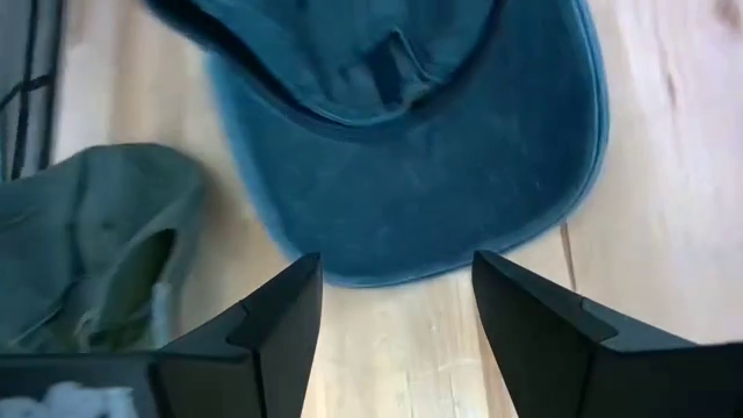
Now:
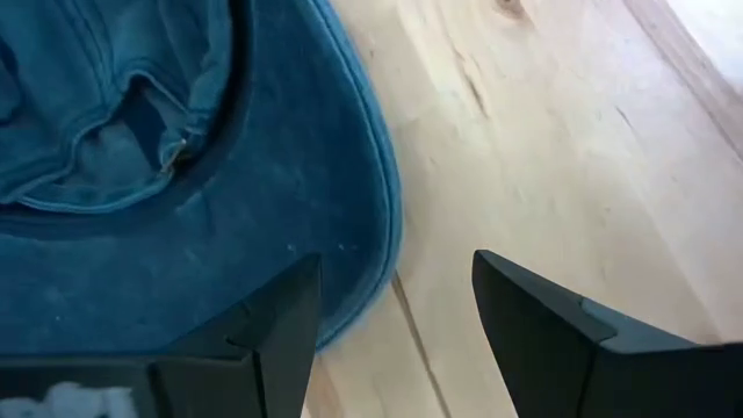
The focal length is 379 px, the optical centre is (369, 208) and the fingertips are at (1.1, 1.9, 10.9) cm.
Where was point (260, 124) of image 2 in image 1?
[490, 83]
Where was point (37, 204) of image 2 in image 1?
[319, 111]
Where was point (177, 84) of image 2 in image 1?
[413, 41]
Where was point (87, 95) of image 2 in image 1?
[346, 38]
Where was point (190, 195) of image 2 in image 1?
[418, 125]
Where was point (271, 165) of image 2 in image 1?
[492, 115]
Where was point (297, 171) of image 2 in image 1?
[514, 123]
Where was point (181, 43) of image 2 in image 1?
[428, 10]
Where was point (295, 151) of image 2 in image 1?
[517, 107]
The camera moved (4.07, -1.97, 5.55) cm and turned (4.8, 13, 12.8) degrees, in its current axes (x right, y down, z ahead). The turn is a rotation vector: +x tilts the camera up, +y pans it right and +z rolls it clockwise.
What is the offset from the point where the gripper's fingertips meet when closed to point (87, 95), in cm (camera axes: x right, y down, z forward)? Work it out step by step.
Same point in image 1: (346, 38)
Lens distortion: small
Without the rotation = (346, 38) rotated by (-4.8, -13, -12.8) degrees = (225, 86)
Parallax in x = 225 - 87 = 138 px
Pixels from centre = 225 - 369 = -144 px
Depth = (focal length * move right - pixels from centre * move ahead) / parallax = (379 * 4.07 - (-144) * 5.55) / 138 = (1542.53 - (-799.2)) / 138 = 2341.73 / 138 = 17.0 cm
Right of the camera ~ -12.8 cm
Down from the camera ~ -5.1 cm
Offset = (right, down, depth) - fingertips = (-12.8, -5.1, 17.0) - (1.1, 1.9, 10.9) = (-13.9, -7.0, 6.1) cm
Would the fingertips close on that exact spot? no
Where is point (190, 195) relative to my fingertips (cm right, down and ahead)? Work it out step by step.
Same point in image 1: (418, 125)
Lens distortion: small
Without the rotation = (418, 125) rotated by (-4.8, -13, -12.8) degrees = (316, 158)
Parallax in x = 316 - 190 = 126 px
Pixels from centre = 316 - 369 = -53 px
Depth = (focal length * move right - pixels from centre * move ahead) / parallax = (379 * 4.07 - (-53) * 5.55) / 126 = (1542.53 - (-294.15)) / 126 = 1836.68 / 126 = 14.6 cm
Right of the camera = (x - centre x) * depth / focal length = (190 - 369) * 14.6 / 379 = -6.9 cm
Down from the camera = (y - centre y) * depth / focal length = (195 - 208) * 14.6 / 379 = -0.5 cm
Offset = (right, down, depth) - fingertips = (-6.9, -0.5, 14.6) - (1.1, 1.9, 10.9) = (-8.0, -2.4, 3.7) cm
Would the fingertips close on that exact spot? no
